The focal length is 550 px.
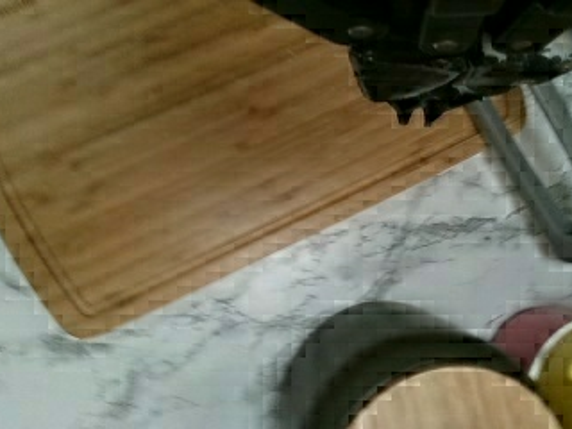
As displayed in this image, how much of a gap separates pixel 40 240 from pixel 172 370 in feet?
0.456

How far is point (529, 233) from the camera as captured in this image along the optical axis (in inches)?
18.20

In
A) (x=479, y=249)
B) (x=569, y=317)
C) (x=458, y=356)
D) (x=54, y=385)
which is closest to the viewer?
(x=458, y=356)

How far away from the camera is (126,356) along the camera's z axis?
433mm

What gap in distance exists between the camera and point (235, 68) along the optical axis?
43.3 centimetres

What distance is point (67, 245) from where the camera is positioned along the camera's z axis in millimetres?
421

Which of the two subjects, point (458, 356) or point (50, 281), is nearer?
point (458, 356)

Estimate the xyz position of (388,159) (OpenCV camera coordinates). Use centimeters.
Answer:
(8.2, -4.4, 43.7)

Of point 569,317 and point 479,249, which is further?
point 479,249

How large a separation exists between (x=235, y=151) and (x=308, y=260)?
0.345 feet

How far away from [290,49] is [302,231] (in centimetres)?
14.5

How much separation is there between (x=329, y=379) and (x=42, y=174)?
0.259 meters

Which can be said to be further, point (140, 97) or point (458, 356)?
point (140, 97)

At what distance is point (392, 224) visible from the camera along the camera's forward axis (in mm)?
455

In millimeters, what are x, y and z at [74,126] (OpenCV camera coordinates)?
(-158, -66, 424)

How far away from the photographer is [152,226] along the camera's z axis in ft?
1.398

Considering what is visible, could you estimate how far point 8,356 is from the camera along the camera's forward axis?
1.398ft

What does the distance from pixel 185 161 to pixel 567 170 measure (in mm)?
324

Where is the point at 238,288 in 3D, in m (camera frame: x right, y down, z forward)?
(-0.038, 0.059, 0.443)

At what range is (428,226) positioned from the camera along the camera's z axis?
0.456 m

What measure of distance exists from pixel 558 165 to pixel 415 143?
136 mm

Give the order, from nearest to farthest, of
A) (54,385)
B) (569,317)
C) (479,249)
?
(569,317), (54,385), (479,249)

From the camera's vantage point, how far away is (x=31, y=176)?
0.421 meters
